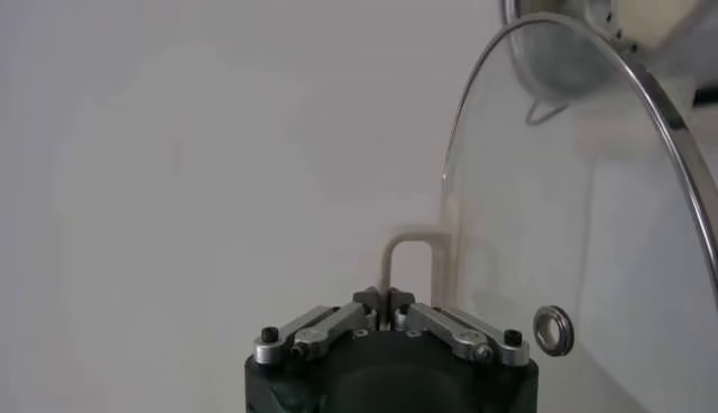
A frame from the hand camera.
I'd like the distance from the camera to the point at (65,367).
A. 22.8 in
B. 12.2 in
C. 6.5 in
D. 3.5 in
A.
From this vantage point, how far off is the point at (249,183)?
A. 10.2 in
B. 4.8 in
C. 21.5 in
C.
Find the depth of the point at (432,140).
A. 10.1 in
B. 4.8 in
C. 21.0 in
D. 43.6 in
C.
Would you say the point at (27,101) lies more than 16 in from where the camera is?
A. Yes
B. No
A.
